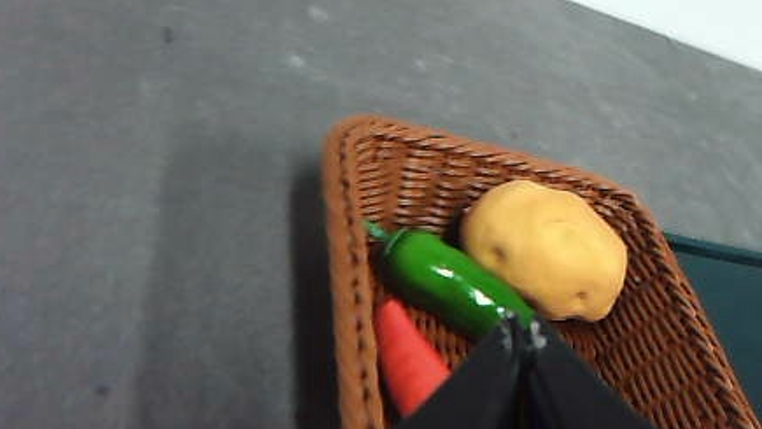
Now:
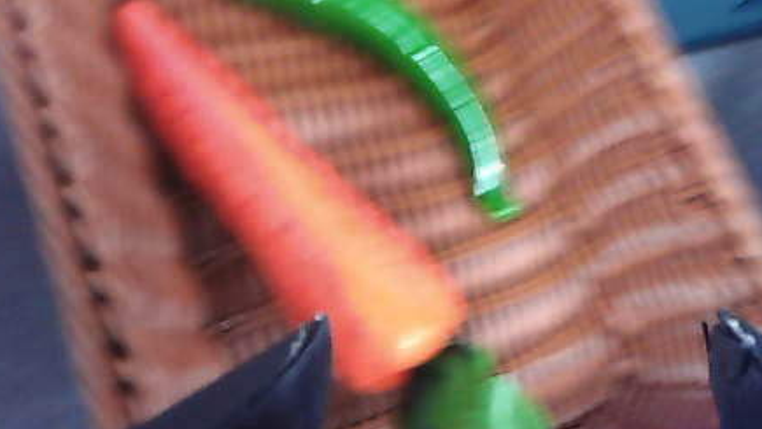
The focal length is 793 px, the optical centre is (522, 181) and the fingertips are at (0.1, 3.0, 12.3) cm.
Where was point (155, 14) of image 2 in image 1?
[403, 311]
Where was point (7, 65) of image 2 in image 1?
[348, 303]
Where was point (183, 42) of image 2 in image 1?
[416, 331]
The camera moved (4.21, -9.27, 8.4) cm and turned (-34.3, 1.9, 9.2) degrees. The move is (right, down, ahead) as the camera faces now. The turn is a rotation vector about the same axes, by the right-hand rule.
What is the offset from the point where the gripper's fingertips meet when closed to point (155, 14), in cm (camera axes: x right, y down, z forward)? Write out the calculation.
Match in image 1: (403, 311)
Lens distortion: small
With the camera's turn undone = (403, 311) rotated by (34.3, -1.9, -9.2) degrees = (347, -164)
Parallax in x = 347 - 155 = 192 px
Pixels from centre = 347 - 522 = -175 px
Depth = (focal length * move right - pixels from centre * move ahead) / parallax = (793 * 4.21 - (-175) * 8.4) / 192 = (3338.53 - (-1470)) / 192 = 4808.53 / 192 = 25.0 cm
Right of the camera = (x - centre x) * depth / focal length = (155 - 522) * 25.0 / 793 = -11.6 cm
Down from the camera = (y - centre y) * depth / focal length = (14 - 181) * 25.0 / 793 = -5.3 cm
Offset = (right, down, depth) - fingertips = (-11.6, -5.3, 25.0) - (0.1, 3.0, 12.3) = (-11.7, -8.3, 12.7) cm
Between the fingers? no
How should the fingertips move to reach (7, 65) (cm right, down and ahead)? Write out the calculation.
Match in image 1: (348, 303)
Lens distortion: small
With the camera's turn undone = (348, 303) rotated by (34.3, -1.9, -9.2) degrees = (286, -164)
Parallax in x = 286 - 7 = 279 px
Pixels from centre = 286 - 522 = -236 px
Depth = (focal length * move right - pixels from centre * move ahead) / parallax = (793 * 4.21 - (-236) * 8.4) / 279 = (3338.53 - (-1982.4)) / 279 = 5320.93 / 279 = 19.1 cm
Right of the camera = (x - centre x) * depth / focal length = (7 - 522) * 19.1 / 793 = -12.4 cm
Down from the camera = (y - centre y) * depth / focal length = (65 - 181) * 19.1 / 793 = -2.8 cm
Offset = (right, down, depth) - fingertips = (-12.4, -2.8, 19.1) - (0.1, 3.0, 12.3) = (-12.5, -5.8, 6.8) cm
Between the fingers? no
